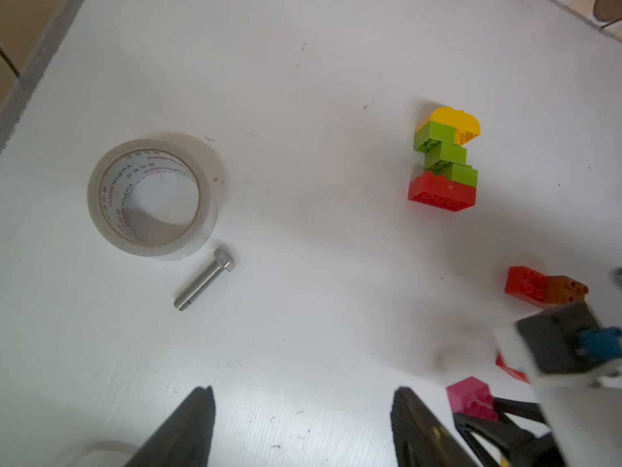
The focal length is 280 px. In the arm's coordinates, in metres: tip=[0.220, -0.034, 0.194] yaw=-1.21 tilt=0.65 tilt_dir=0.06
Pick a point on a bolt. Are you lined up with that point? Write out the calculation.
Bolt: pixel (223, 262)
Going straight down, the gripper lands at: (262, 327)
Error right in the image ≈ -0.039 m
Error up in the image ≈ 0.059 m
Image right, in the arm's axes = (cos(yaw), sin(yaw)) = (cos(-1.21), sin(-1.21)) = (0.353, -0.936)
Image up, in the arm's axes = (-sin(yaw), cos(yaw)) = (0.936, 0.353)
Move = error right × image right + error up × image up = -0.039 × (0.353, -0.936) + 0.059 × (0.936, 0.353) = (0.041, 0.057) m
Goal = tip + move = (0.220, -0.034) + (0.041, 0.057) = (0.261, 0.023) m
Distance to move = √(0.041² + 0.057²) = 0.070 m
Lined up (within 0.02 m)? 0.070 ≥ 0.02, so no
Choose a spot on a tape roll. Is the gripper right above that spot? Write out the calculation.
Tape roll: pixel (144, 158)
Going straight down, the gripper lands at: (262, 327)
Error right in the image ≈ -0.110 m
Error up in the image ≈ 0.145 m
Image right, in the arm's axes = (cos(yaw), sin(yaw)) = (cos(-1.21), sin(-1.21)) = (0.353, -0.936)
Image up, in the arm's axes = (-sin(yaw), cos(yaw)) = (0.936, 0.353)
Move = error right × image right + error up × image up = -0.110 × (0.353, -0.936) + 0.145 × (0.936, 0.353) = (0.097, 0.154) m
Goal = tip + move = (0.220, -0.034) + (0.097, 0.154) = (0.317, 0.120) m
Distance to move = √(0.097² + 0.154²) = 0.182 m
Lined up (within 0.02 m)? 0.182 ≥ 0.02, so no
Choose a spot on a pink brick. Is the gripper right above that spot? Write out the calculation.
Pink brick: pixel (469, 396)
Going straight down, the gripper lands at: (262, 327)
Error right in the image ≈ 0.192 m
Error up in the image ≈ -0.060 m
Image right, in the arm's axes = (cos(yaw), sin(yaw)) = (cos(-1.21), sin(-1.21)) = (0.353, -0.936)
Image up, in the arm's axes = (-sin(yaw), cos(yaw)) = (0.936, 0.353)
Move = error right × image right + error up × image up = 0.192 × (0.353, -0.936) + (-0.060) × (0.936, 0.353) = (0.012, -0.201) m
Goal = tip + move = (0.220, -0.034) + (0.012, -0.201) = (0.232, -0.235) m
Distance to move = √(0.012² + (-0.201)²) = 0.201 m
Lined up (within 0.02 m)? 0.201 ≥ 0.02, so no
